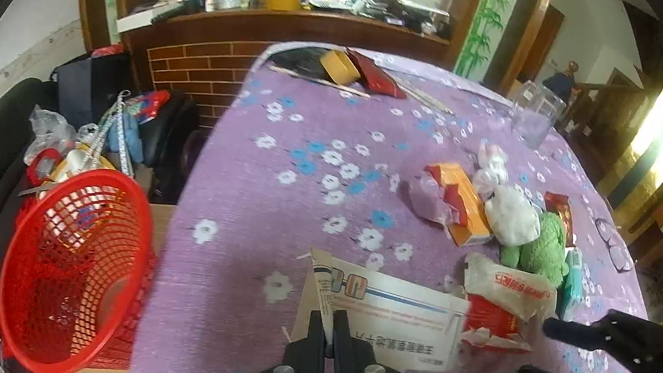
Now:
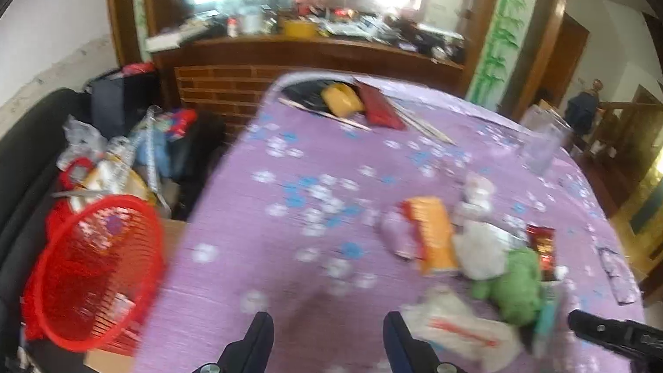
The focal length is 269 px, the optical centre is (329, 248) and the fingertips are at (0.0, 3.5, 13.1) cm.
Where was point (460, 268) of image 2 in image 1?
[494, 234]
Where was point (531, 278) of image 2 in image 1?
[559, 242]
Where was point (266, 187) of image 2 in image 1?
[270, 153]
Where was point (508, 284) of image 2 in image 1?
[542, 249]
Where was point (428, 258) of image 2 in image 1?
[466, 223]
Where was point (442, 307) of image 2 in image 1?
[498, 269]
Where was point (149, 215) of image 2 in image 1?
[134, 193]
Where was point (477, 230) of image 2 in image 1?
[509, 194]
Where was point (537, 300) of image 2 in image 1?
[565, 265]
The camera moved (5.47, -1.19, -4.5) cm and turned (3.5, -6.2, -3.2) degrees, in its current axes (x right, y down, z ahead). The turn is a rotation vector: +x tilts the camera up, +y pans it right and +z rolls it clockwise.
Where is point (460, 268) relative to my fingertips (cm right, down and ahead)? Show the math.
Match in image 1: (494, 234)
Lens distortion: too large to triangulate
Depth by eye ≈ 26.8 cm
Right of the camera ≈ 14.3 cm
Down from the camera ≈ 2.2 cm
Offset = (right, down, depth) - fingertips = (14.3, 2.2, 26.8) - (0.0, 3.5, 13.1) = (14.3, -1.3, 13.7) cm
Is that point where the fingertips would close? no
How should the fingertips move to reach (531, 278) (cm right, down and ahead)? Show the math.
Match in image 1: (559, 242)
Lens distortion: too large to triangulate
Depth by eye ≈ 23.4 cm
Right of the camera ≈ 22.4 cm
Down from the camera ≈ 3.2 cm
Offset = (right, down, depth) - fingertips = (22.4, 3.2, 23.4) - (0.0, 3.5, 13.1) = (22.4, -0.3, 10.3) cm
Is that point where the fingertips would close? no
